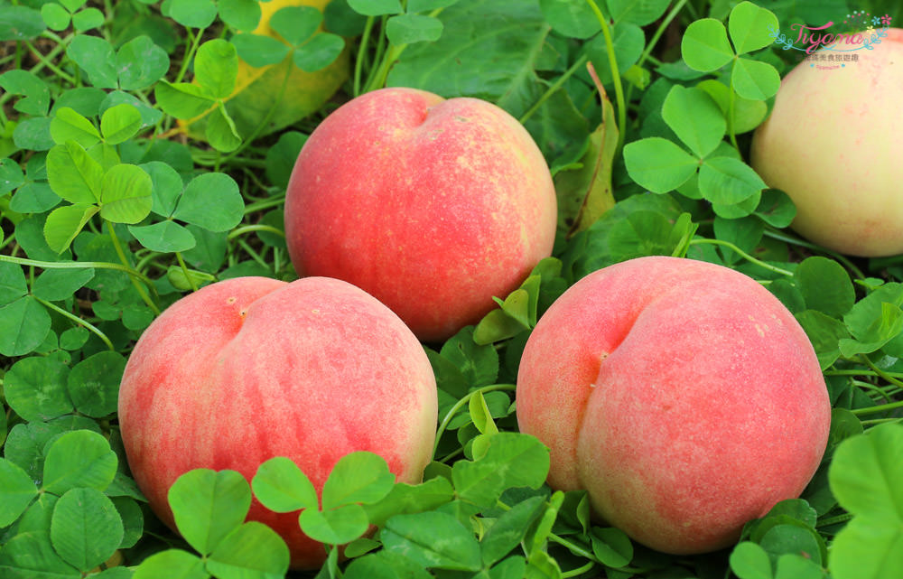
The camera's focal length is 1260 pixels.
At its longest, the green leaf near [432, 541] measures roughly 22 mm.
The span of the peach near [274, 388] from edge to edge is 77 mm.
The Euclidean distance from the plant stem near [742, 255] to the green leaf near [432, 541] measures 142 mm.
